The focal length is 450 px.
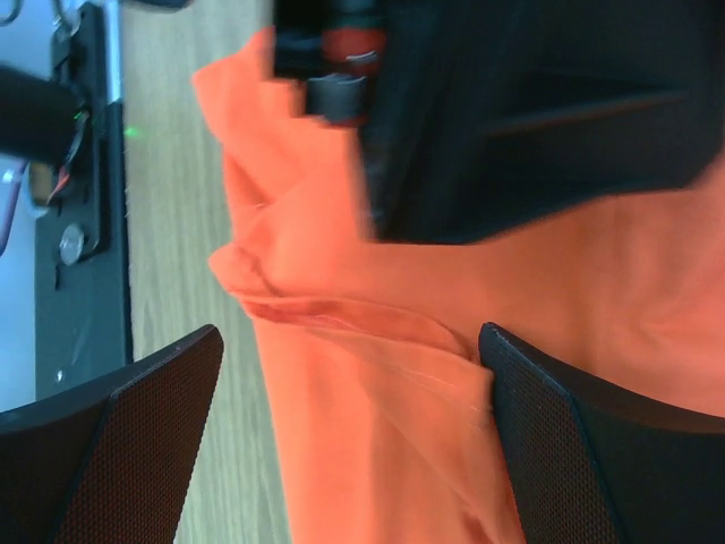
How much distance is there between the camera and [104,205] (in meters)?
0.317

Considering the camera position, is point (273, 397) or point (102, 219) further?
point (102, 219)

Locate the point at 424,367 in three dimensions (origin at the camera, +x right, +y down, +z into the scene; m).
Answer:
(0.020, 0.032, 0.151)

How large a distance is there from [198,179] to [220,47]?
0.079 metres

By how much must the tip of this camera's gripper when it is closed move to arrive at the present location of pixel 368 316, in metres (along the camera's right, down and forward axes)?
(0.007, -0.004, 0.021)

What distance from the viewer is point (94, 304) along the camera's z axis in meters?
0.320

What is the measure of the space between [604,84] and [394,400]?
0.393 ft

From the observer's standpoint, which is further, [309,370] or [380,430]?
[309,370]

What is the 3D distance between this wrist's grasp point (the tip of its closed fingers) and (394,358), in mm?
21

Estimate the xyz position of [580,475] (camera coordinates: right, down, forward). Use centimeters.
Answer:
(3.8, 3.6, 7.8)

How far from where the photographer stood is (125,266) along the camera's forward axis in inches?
11.97

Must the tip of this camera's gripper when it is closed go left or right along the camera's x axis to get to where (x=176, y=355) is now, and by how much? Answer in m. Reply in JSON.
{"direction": "left", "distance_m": 0.042}

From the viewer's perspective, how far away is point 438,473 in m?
0.153

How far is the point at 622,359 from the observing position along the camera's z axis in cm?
13.3

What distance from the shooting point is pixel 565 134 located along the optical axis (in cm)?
7.6

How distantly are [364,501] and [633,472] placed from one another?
4.97 inches

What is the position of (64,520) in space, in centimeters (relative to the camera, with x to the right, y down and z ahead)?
(-4.9, 4.0, 7.2)

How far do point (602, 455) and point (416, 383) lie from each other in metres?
0.085

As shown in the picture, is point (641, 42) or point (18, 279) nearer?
point (641, 42)

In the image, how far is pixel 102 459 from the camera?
3.20 inches

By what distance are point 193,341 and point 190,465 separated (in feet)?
0.111

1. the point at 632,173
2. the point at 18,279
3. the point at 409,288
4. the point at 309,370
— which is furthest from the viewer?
the point at 18,279

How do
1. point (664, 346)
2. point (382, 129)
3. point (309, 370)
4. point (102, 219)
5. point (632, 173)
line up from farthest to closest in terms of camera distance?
point (102, 219), point (309, 370), point (664, 346), point (632, 173), point (382, 129)

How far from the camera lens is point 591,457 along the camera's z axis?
0.074 meters

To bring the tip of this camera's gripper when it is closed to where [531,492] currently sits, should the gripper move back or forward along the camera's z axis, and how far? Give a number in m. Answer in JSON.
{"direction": "back", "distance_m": 0.047}

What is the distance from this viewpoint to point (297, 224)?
0.194 metres

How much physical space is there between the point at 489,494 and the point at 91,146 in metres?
0.346
